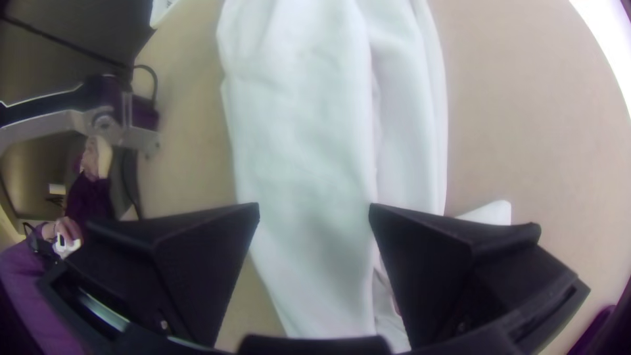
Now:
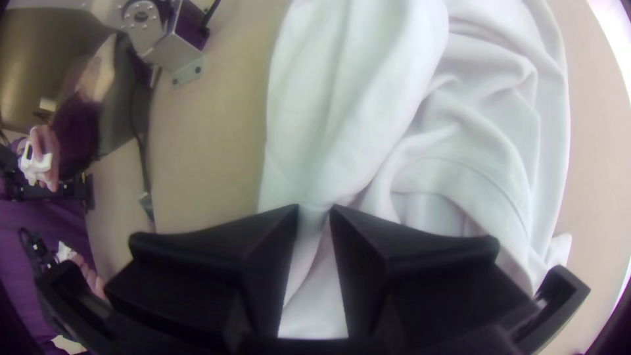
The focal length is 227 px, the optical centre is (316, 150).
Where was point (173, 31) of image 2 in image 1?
[131, 125]
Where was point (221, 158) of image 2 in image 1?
[183, 205]
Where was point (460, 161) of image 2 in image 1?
[292, 172]
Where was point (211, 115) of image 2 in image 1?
[171, 176]
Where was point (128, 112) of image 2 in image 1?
[123, 186]
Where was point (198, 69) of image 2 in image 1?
[157, 144]
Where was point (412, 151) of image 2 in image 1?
[255, 175]
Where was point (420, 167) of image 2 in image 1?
[268, 185]
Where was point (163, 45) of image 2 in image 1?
[129, 135]
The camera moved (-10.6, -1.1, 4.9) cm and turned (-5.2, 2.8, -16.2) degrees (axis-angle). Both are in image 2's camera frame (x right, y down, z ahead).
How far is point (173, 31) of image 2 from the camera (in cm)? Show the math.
Same point in image 1: (131, 125)
Lens distortion: too large to triangulate
Estimated depth ~ 16.9 cm
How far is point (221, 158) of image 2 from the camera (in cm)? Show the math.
Same point in image 1: (183, 205)
Lens distortion: too large to triangulate
Estimated depth ~ 19.5 cm
